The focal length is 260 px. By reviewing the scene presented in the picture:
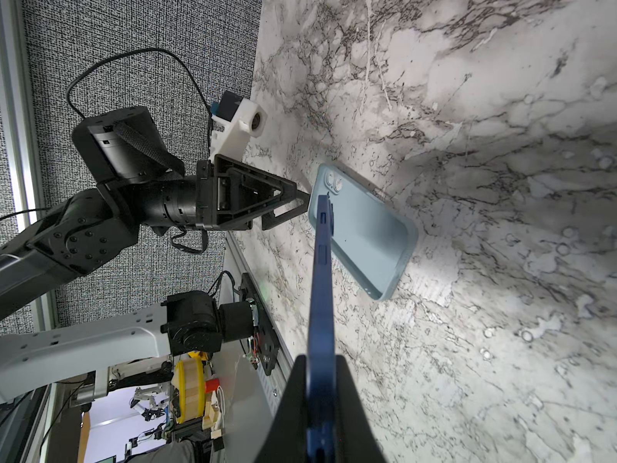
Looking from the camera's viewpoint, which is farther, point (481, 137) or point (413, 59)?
point (413, 59)

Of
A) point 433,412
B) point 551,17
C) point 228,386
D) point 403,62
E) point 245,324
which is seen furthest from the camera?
point 228,386

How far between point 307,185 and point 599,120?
274 mm

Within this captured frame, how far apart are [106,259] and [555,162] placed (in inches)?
15.64

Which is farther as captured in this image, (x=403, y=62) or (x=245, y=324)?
(x=245, y=324)

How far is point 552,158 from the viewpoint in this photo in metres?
0.124

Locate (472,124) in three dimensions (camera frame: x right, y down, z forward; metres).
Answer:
(0.105, -0.065, 0.158)

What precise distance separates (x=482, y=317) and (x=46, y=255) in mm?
398

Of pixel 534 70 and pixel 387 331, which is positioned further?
pixel 387 331

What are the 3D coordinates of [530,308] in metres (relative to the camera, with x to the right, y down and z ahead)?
(0.119, 0.038, 0.133)

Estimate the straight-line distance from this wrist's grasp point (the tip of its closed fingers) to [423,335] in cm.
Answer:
12.7

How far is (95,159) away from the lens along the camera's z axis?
261mm

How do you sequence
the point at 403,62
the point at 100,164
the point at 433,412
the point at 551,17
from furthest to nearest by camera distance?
the point at 100,164 > the point at 403,62 > the point at 433,412 > the point at 551,17

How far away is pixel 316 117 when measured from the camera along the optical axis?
1.072ft

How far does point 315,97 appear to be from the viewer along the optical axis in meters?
0.329

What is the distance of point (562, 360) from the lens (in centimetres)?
12.2

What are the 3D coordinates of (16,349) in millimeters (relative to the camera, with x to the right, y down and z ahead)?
(-366, 138, 349)

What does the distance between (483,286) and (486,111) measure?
101 millimetres

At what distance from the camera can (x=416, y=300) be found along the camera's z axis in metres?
0.196

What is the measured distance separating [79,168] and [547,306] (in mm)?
751

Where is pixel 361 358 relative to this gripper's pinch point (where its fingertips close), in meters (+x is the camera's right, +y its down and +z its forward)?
(0.047, 0.067, 0.155)

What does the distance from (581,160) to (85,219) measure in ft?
1.288

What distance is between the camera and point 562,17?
120mm

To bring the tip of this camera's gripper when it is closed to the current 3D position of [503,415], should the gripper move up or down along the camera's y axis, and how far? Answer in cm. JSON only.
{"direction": "down", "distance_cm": 5.1}

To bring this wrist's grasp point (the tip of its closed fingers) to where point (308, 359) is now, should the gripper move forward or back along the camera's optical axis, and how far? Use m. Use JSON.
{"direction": "back", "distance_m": 0.021}

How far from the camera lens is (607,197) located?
10.8cm

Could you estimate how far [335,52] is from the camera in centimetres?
29.1
